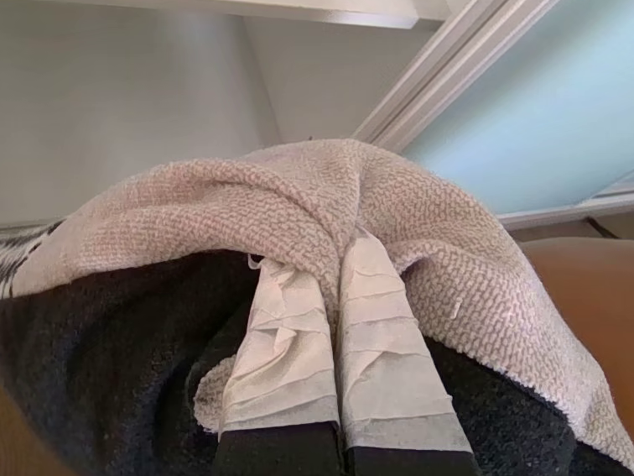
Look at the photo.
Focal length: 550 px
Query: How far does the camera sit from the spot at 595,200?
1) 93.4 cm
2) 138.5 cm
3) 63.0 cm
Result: 2
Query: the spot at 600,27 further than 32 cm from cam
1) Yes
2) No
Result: 1
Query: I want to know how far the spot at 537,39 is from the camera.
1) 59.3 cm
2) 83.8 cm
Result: 1
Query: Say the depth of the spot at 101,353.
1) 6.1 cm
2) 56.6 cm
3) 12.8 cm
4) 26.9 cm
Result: 3
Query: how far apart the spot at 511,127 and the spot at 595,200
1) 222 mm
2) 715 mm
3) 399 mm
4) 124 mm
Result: 2
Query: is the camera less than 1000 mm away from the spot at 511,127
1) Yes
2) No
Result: 1
